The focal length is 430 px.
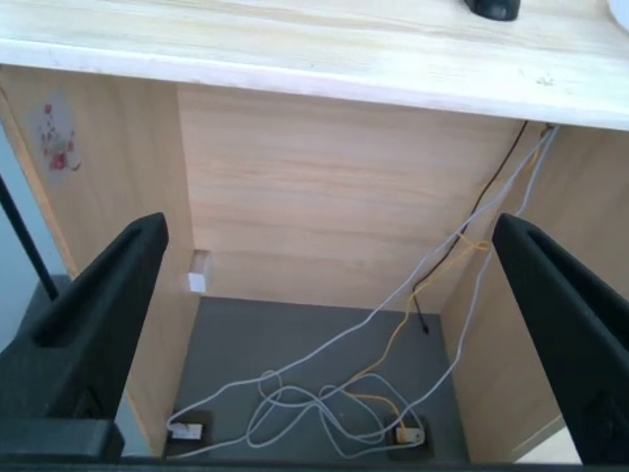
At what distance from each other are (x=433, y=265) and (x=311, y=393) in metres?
0.474

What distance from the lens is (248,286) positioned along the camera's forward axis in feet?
4.249

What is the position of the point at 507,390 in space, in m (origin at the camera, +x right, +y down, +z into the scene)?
(0.421, 0.337, 0.982)

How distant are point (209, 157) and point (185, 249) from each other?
9.50 inches

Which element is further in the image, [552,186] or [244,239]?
[244,239]

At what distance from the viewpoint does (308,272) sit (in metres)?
1.251

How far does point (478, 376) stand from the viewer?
1.105 meters

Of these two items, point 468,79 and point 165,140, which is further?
point 165,140

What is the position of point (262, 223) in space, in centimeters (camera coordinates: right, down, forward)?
(-13.1, -3.0, 112.0)

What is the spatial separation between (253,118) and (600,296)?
0.874m

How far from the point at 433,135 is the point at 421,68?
1.978 ft

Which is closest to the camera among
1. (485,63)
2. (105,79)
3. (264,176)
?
(485,63)

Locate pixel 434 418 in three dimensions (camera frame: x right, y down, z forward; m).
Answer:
(0.311, 0.478, 1.166)

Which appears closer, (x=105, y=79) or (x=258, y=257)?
(x=105, y=79)

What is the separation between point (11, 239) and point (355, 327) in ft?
3.339

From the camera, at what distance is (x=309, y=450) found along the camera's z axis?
108.3cm

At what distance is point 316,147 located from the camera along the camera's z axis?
0.964 metres

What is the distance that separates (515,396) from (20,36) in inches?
40.19

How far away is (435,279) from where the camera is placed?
4.155 feet

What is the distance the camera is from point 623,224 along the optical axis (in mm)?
715

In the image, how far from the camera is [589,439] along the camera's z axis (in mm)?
94

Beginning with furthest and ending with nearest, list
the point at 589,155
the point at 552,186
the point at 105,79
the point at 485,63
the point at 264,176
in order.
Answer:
the point at 264,176 → the point at 552,186 → the point at 589,155 → the point at 105,79 → the point at 485,63

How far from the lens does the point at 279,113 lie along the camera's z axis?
2.972 ft
